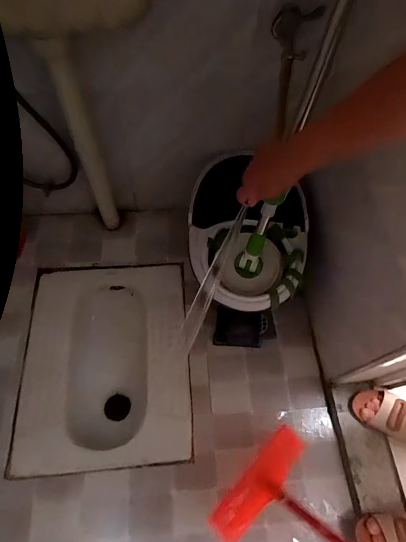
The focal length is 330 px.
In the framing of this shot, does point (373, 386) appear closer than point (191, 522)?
No

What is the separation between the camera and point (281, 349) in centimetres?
91.0

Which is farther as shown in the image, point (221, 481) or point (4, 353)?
point (4, 353)

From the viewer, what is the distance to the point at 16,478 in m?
0.731

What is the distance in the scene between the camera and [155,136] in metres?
0.955

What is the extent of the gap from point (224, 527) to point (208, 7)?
995mm

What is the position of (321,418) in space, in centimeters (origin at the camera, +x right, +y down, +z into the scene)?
(29.2, 36.3, 82.5)

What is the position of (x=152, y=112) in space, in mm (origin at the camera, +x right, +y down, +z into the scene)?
(-140, -442, 932)

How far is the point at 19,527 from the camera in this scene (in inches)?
27.59

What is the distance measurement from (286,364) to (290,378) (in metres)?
0.039

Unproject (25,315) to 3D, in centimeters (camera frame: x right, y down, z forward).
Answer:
(-49.2, 12.2, 92.6)

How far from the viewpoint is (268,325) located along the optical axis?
36.36 inches

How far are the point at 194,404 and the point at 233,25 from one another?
861 millimetres

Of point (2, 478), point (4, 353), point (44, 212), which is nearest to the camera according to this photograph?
point (2, 478)

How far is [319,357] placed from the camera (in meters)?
0.907

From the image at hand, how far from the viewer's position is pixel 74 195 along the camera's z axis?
971 mm

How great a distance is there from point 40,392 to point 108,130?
0.731 metres

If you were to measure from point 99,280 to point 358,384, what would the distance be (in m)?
0.750

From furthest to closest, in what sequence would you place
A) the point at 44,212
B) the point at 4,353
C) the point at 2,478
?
the point at 44,212 > the point at 4,353 > the point at 2,478

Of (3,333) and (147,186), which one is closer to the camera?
(3,333)

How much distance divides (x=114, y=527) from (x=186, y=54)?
107.1 cm

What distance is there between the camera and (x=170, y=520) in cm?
72.9

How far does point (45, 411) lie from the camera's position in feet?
2.785
